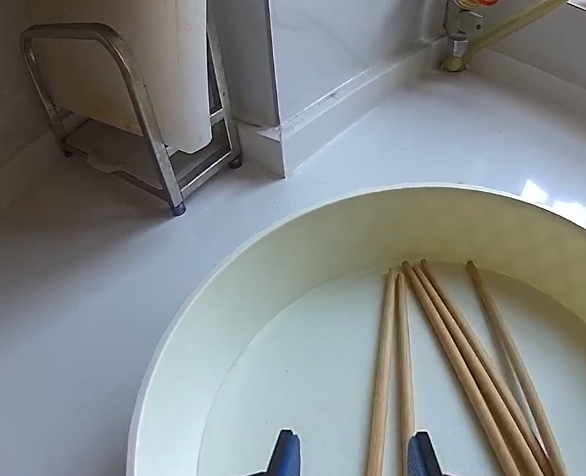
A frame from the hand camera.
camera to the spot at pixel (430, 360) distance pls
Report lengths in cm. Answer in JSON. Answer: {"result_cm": 22.7}
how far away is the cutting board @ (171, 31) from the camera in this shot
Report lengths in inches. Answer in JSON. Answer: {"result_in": 9.7}
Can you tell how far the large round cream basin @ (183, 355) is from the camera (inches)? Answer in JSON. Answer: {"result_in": 7.7}
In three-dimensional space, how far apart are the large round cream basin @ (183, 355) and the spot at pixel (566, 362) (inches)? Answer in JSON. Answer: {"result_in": 8.5}
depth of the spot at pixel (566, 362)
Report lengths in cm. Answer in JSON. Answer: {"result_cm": 21.6}
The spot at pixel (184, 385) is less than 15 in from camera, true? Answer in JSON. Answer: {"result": true}
